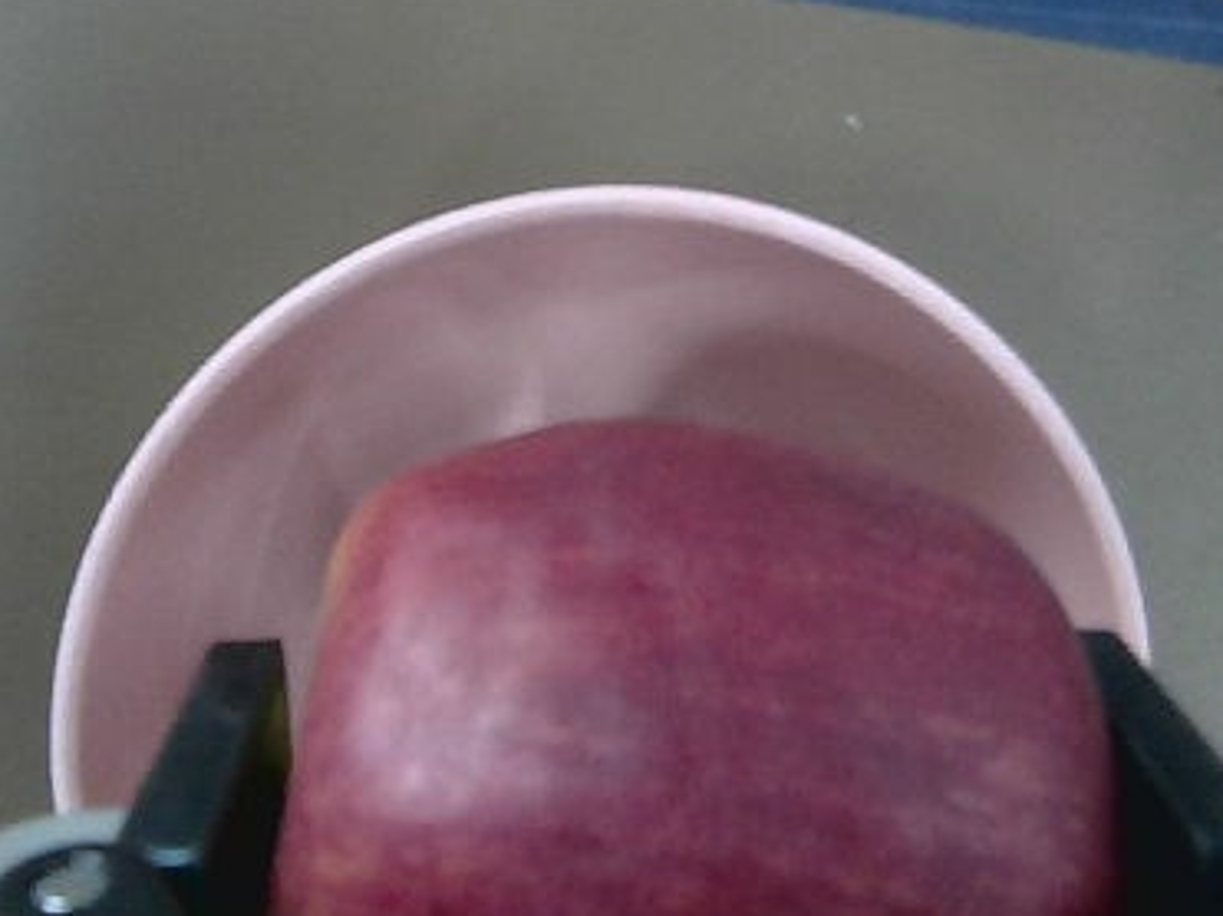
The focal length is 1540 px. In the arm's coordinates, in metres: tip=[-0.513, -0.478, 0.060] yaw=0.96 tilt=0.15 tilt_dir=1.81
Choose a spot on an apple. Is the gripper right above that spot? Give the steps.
Apple: at (700, 828)
Spot straight below the gripper: (659, 716)
Offset right in the image ≈ -0.004 m
Offset up in the image ≈ 0.009 m (measured parallel to the ground, though from here the point appears below the landing spot)
Image right, in the arm's axes = (cos(yaw), sin(yaw)) = (cos(0.96), sin(0.96)) = (0.574, 0.819)
Image up, in the arm's axes = (-sin(yaw), cos(yaw)) = (-0.819, 0.574)
Move = offset right × image right + offset up × image up = -0.004 × (0.574, 0.819) + 0.009 × (-0.819, 0.574) = (-0.010, 0.002) m
New position = tip + move = (-0.513, -0.478) + (-0.010, 0.002) = (-0.523, -0.476) m
Length of the move = √((-0.010)² + 0.002²) = 0.010 m
Lined up (within 0.02 m)? 0.010 < 0.02, so yes
